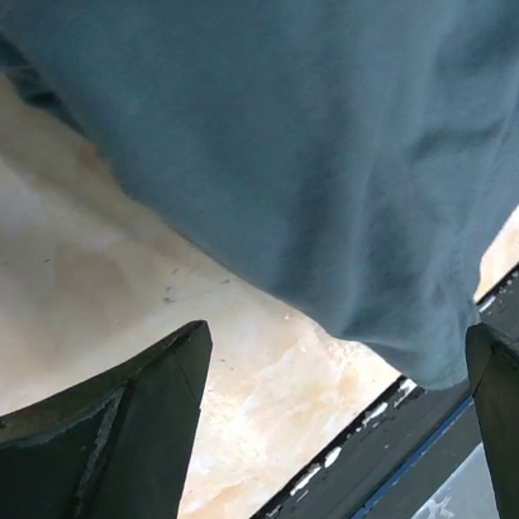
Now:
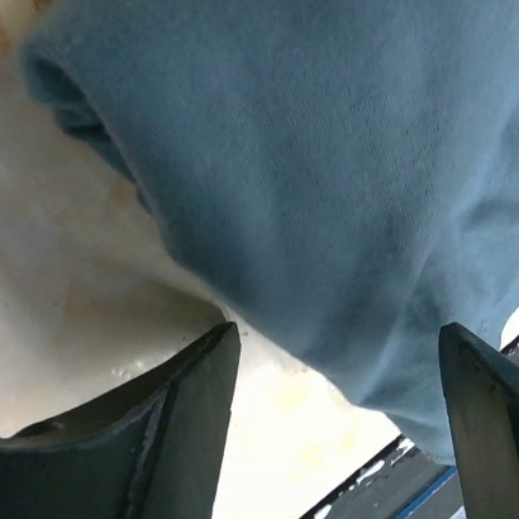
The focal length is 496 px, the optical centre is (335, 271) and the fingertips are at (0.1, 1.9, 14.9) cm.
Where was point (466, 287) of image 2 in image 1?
[420, 214]
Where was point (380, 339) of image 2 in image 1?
[342, 268]
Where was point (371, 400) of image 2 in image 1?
[350, 331]
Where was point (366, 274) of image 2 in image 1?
[311, 202]
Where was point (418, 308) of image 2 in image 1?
[377, 237]
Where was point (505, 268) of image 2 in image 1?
[462, 197]
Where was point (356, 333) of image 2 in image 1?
[318, 263]
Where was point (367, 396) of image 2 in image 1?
[345, 328]
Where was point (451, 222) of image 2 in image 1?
[395, 154]
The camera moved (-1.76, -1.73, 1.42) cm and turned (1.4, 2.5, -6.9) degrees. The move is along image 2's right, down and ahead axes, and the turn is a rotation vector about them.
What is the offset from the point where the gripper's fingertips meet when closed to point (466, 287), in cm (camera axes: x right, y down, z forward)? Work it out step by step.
Match in image 1: (420, 214)
Lens distortion: small
Corrected for the turn = (420, 214) rotated by (-1.4, -2.5, 6.9) degrees = (403, 236)
Disparity in x = 403 − 466 = -63 px
Pixels from centre = 403 − 335 = 68 px
Depth = (focal length × move right − pixels from centre × move ahead) ÷ disparity = (496 × (-1.76) − 68 × 1.42) ÷ (-63) = (-872.96 − 96.56) ÷ (-63) = -969.52 ÷ (-63) = 15.4 cm
Right of the camera = (x − centre x) × depth ÷ focal length = (466 − 335) × 15.4 ÷ 496 = 4.1 cm
Down from the camera = (y − centre y) × depth ÷ focal length = (287 − 271) × 15.4 ÷ 496 = 0.5 cm
Offset = (right, down, depth) − fingertips = (4.1, 0.5, 15.4) − (0.1, 1.9, 14.9) = (4.0, -1.4, 0.5) cm
Would the fingertips close on that exact spot? maybe
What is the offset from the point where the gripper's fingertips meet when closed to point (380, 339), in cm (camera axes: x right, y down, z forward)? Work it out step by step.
Match in image 1: (342, 268)
Lens distortion: small
Corrected for the turn = (342, 268) rotated by (-1.4, -2.5, 6.9) degrees = (320, 280)
Disparity in x = 320 − 380 = -60 px
Pixels from centre = 320 − 335 = -15 px
Depth = (focal length × move right − pixels from centre × move ahead) ÷ disparity = (496 × (-1.76) − (-15) × 1.42) ÷ (-60) = (-872.96 − (-21.3)) ÷ (-60) = -851.66 ÷ (-60) = 14.2 cm
Right of the camera = (x − centre x) × depth ÷ focal length = (380 − 335) × 14.2 ÷ 496 = 1.3 cm
Down from the camera = (y − centre y) × depth ÷ focal length = (339 − 271) × 14.2 ÷ 496 = 1.9 cm
Offset = (right, down, depth) − fingertips = (1.3, 1.9, 14.2) − (0.1, 1.9, 14.9) = (1.2, 0.0, -0.7) cm
Would the fingertips close on that exact spot? yes
